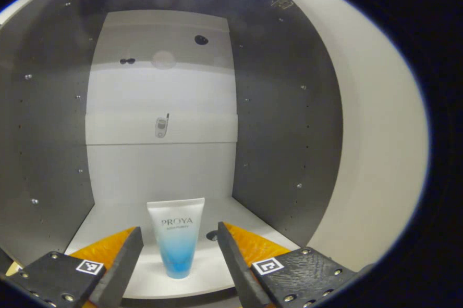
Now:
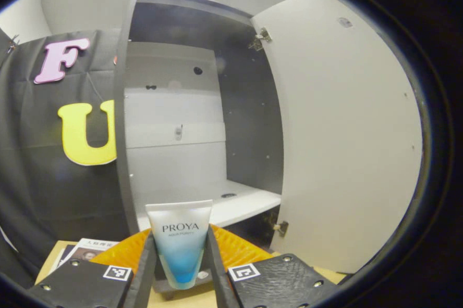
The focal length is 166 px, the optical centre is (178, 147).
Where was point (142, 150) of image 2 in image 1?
[105, 149]
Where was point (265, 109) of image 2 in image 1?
[305, 96]
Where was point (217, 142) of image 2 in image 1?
[222, 143]
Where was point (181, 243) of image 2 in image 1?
moved
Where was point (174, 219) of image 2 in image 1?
moved
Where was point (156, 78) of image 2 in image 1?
[136, 49]
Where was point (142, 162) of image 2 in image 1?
[105, 166]
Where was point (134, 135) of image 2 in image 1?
[97, 127]
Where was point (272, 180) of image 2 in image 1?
[295, 224]
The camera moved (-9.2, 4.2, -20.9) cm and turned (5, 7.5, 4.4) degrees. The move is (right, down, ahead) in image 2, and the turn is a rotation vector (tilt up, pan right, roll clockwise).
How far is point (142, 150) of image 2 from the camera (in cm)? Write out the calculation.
Match in image 1: (105, 149)
Lens distortion: too large to triangulate
Depth ~ 54.7 cm
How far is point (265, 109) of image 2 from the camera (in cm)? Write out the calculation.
Match in image 1: (305, 96)
Lens distortion: too large to triangulate
Depth ~ 42.6 cm
